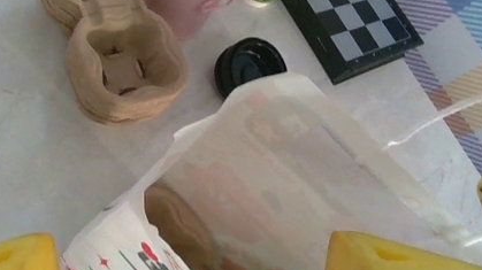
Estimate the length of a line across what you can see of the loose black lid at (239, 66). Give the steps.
Real size ≈ 8.9 cm
Endpoints: (214, 78), (277, 49)
Apparent size = √((277 - 214)² + (78 - 49)²) = 69 px
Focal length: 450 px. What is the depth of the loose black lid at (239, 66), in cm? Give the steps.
Distance from the camera = focal length × real size / apparent size = 450 × 8.9 / 69 = 58.0 cm
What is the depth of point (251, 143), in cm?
31.0
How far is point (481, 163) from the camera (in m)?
0.739
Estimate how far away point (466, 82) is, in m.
0.729
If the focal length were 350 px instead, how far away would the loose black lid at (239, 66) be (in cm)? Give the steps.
Distance from the camera = focal length × real size / apparent size = 350 × 8.9 / 69 = 45.1 cm
